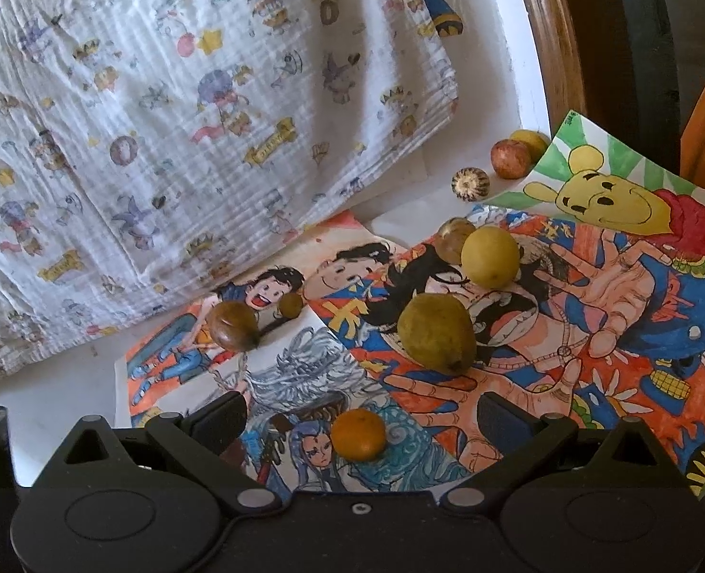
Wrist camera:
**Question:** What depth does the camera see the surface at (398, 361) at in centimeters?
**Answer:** 28.6

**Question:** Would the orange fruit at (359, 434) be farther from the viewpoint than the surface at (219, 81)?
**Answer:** No

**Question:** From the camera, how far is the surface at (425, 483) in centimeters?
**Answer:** 19.4

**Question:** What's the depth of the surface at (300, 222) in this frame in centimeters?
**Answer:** 45.2

